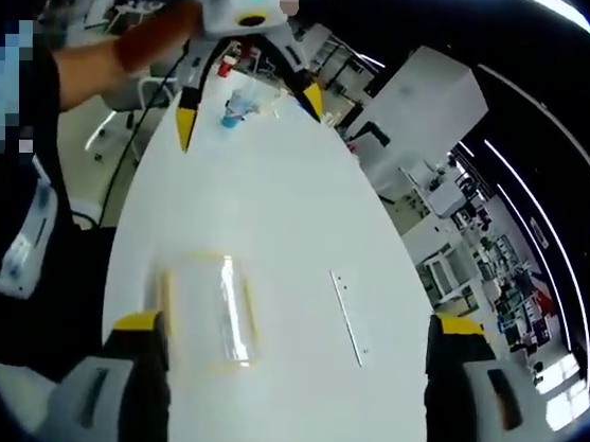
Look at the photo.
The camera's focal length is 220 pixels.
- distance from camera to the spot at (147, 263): 36.2 centimeters
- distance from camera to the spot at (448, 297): 176.2 centimeters
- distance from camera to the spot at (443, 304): 211.3 centimeters
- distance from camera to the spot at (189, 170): 57.3 centimeters
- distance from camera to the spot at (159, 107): 114.4 centimeters
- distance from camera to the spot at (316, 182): 94.2 centimeters
